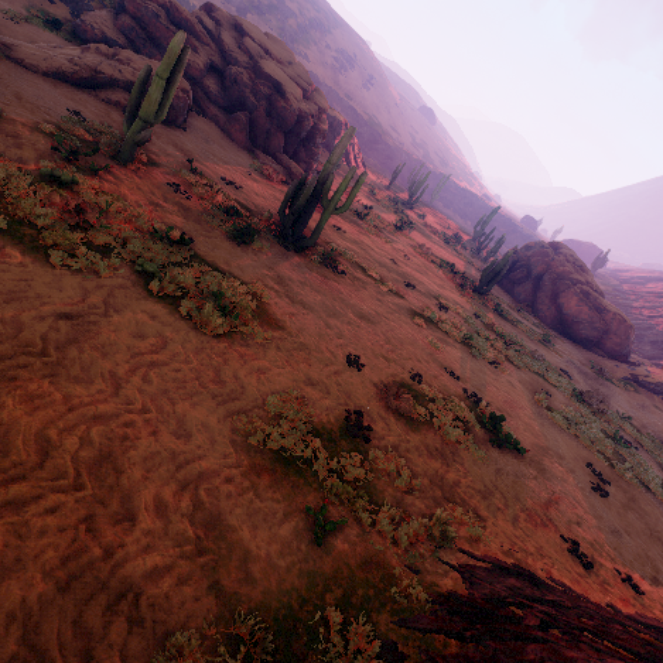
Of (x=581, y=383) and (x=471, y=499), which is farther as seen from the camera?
(x=581, y=383)

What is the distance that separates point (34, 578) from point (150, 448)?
182cm

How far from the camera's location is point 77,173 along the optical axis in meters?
9.90

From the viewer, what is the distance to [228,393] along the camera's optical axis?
6940 millimetres

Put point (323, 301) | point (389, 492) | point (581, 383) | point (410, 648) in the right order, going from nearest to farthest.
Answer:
point (410, 648)
point (389, 492)
point (323, 301)
point (581, 383)

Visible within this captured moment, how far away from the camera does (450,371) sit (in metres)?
13.4

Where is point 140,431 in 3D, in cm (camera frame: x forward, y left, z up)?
(542, 232, -123)

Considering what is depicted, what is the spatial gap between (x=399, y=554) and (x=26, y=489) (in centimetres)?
448

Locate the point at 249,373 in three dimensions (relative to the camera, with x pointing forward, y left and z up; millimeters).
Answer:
(7681, 1404, -735)

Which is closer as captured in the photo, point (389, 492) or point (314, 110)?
point (389, 492)

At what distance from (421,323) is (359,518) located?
399 inches

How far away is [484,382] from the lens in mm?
14337

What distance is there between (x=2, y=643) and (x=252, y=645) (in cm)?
200

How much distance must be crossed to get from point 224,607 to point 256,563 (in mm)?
619

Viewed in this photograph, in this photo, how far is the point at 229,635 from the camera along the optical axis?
13.5 ft

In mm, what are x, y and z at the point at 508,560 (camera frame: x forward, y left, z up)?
(6853, -2688, -3498)

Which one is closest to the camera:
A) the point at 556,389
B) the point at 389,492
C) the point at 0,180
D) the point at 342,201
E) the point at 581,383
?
the point at 389,492

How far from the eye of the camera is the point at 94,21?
19939mm

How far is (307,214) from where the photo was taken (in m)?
14.6

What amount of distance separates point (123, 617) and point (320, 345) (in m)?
6.79

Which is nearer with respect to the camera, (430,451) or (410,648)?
(410,648)

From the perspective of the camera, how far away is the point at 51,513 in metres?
4.12

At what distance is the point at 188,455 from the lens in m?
5.52
